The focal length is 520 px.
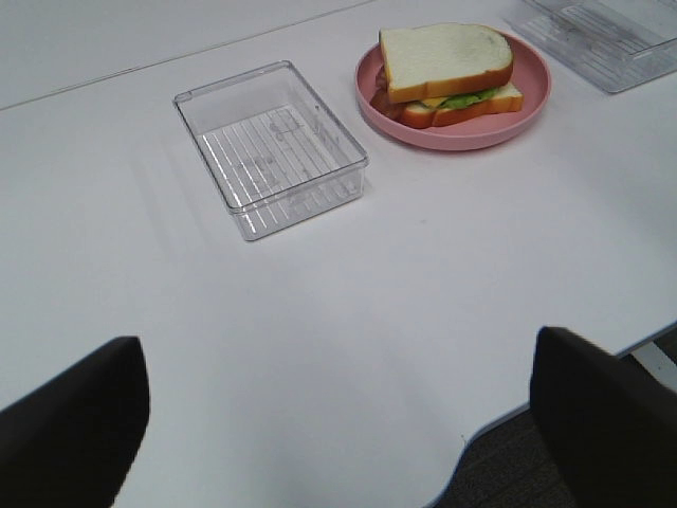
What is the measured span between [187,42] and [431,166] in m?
0.391

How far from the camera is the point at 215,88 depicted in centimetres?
55.2

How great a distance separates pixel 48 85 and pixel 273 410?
1.709 feet

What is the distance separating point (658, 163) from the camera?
1.666 ft

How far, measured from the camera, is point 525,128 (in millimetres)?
527

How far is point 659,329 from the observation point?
39.4cm

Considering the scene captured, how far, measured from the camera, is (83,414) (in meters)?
0.092

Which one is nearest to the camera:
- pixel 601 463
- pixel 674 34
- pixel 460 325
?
pixel 601 463

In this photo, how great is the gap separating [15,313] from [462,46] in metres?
0.494

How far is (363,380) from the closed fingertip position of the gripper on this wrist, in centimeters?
27.0

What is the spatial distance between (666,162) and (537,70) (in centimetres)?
16.0

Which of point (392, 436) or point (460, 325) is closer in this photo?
point (392, 436)

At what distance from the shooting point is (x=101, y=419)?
0.322 ft

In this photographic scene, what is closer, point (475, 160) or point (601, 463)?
point (601, 463)

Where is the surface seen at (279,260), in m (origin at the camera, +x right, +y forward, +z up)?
(-0.050, 0.455, -0.026)

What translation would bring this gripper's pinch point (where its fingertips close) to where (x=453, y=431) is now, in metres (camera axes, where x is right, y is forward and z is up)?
(0.078, 0.232, -0.103)

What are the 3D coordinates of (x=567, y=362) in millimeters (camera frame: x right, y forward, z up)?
(46, 104, -26)

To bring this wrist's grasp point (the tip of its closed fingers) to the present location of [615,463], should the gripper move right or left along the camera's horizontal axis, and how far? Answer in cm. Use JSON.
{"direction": "right", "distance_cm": 4.8}

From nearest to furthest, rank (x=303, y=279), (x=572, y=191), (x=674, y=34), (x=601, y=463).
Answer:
(x=601, y=463) → (x=303, y=279) → (x=572, y=191) → (x=674, y=34)

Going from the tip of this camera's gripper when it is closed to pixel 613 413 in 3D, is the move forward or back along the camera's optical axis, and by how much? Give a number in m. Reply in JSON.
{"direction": "back", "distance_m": 0.030}

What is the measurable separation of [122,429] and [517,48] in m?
0.605

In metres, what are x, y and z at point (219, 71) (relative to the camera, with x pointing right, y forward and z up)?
(-0.146, 0.653, 0.198)

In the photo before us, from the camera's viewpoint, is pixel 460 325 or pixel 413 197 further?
pixel 413 197

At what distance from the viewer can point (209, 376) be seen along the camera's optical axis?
388 millimetres

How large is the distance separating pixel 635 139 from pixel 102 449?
1.870 ft

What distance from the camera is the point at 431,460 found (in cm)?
34.1

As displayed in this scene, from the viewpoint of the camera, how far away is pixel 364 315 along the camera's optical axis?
0.414 metres
